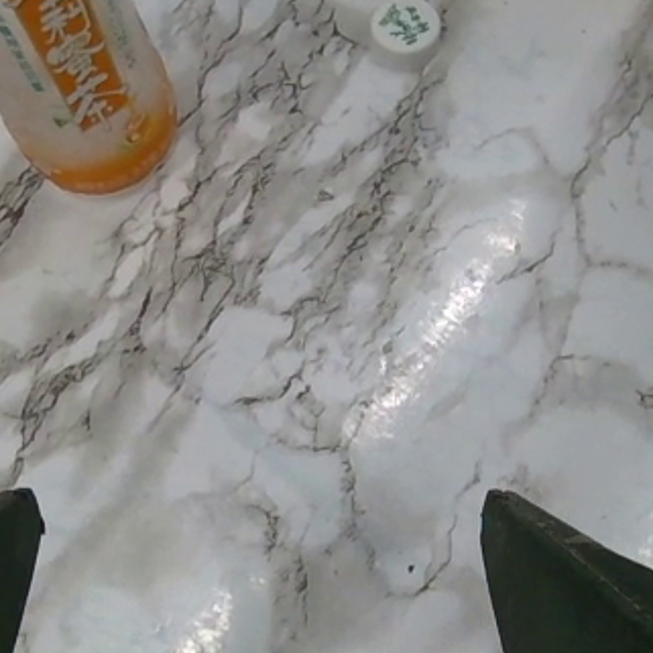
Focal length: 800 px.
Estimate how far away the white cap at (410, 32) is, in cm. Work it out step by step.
True size ≈ 2.9 cm
Opposite edges: (371, 32), (440, 32)
Apparent size = 440 − 371 = 69 px
Distance = focal length × true size / apparent size = 800 × 2.9 / 69 = 33.6 cm
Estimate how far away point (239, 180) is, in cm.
33.3
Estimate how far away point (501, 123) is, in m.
0.330
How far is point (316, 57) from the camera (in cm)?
34.4
